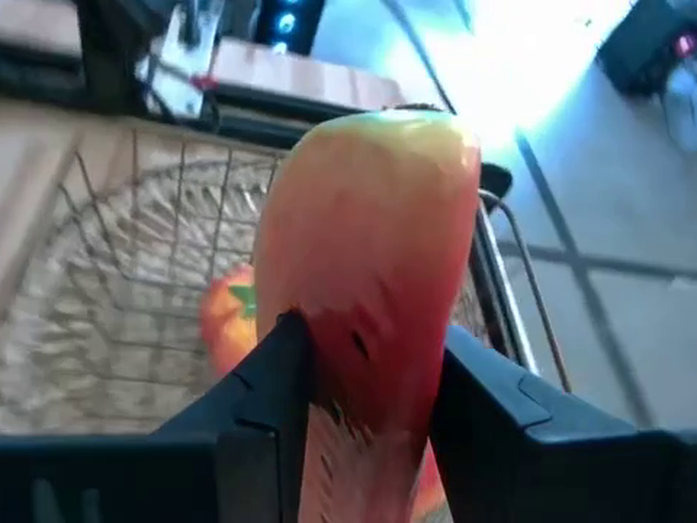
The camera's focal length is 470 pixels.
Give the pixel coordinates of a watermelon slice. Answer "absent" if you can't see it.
368,276
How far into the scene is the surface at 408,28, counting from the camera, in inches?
~118 in
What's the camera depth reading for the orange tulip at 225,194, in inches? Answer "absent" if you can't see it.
absent
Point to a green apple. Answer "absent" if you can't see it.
absent
